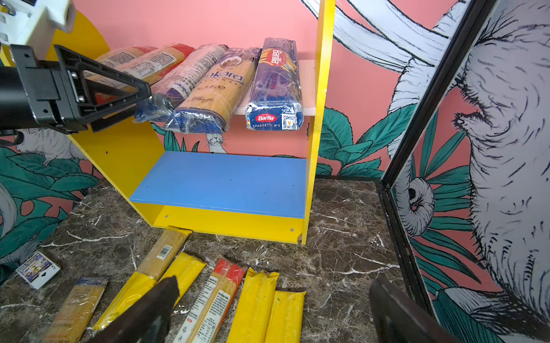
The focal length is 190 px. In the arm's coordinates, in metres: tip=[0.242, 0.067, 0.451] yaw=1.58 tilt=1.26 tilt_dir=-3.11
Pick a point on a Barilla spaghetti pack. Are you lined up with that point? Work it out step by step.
Barilla spaghetti pack: at (275, 80)
Where the gripper would land if lowered vertically: below the picture
Gap right in the picture ≈ 0.003 m
Gap up in the picture ≈ 0.235 m
Picture right, in the arm's axes = (cos(yaw), sin(yaw)) = (cos(1.58), sin(1.58)) = (-0.009, 1.000)
Picture up, in the arm's axes = (-sin(yaw), cos(yaw)) = (-1.000, -0.009)
Move = gap right × picture right + gap up × picture up = 0.003 × (-0.009, 1.000) + 0.235 × (-1.000, -0.009) = (-0.235, 0.001) m
Goal = tip + move = (0.242, 0.067) + (-0.235, 0.001) = (0.007, 0.068) m
Length of the move = √((-0.235)² + 0.001²) = 0.235 m
Lined up (within 0.02 m)? 0.235 ≥ 0.02, so no
